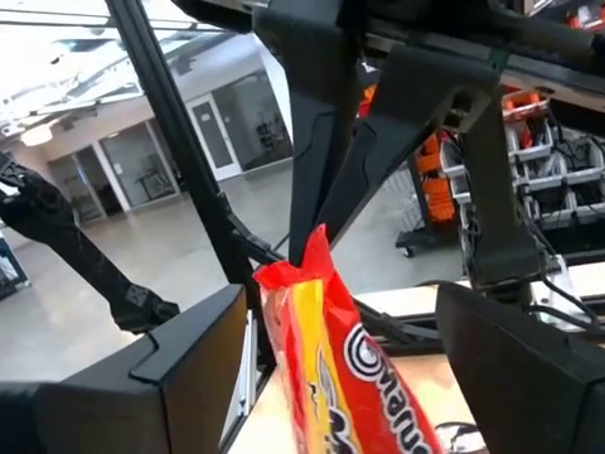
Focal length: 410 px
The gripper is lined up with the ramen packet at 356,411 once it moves 4 millimeters right and 25 millimeters down.
